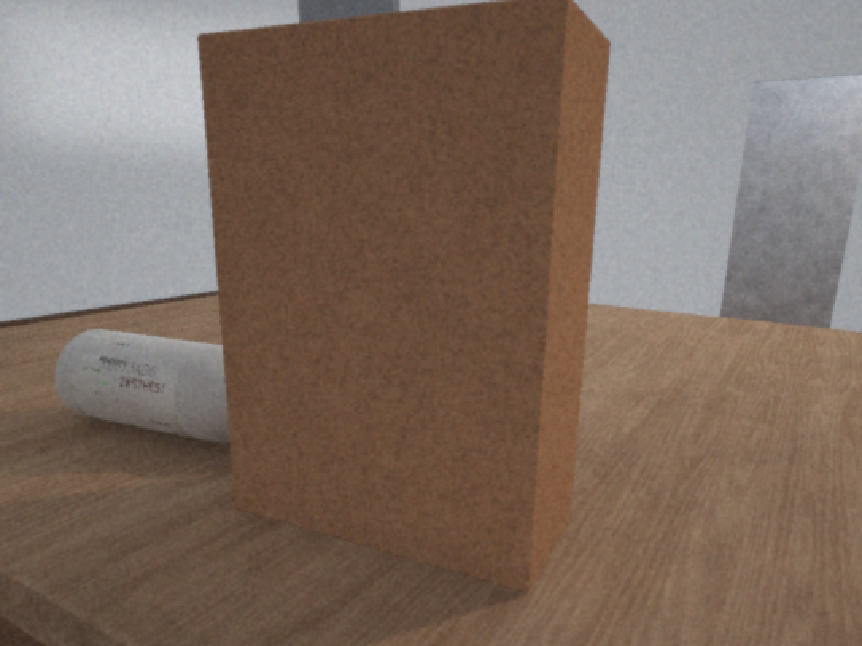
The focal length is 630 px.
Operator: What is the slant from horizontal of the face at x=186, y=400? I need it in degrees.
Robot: 81°
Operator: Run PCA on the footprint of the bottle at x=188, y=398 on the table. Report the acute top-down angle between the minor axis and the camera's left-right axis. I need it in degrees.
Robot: 67°
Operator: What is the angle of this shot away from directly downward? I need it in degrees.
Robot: 79°
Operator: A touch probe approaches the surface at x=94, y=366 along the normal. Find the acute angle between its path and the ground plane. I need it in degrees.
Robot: 30°
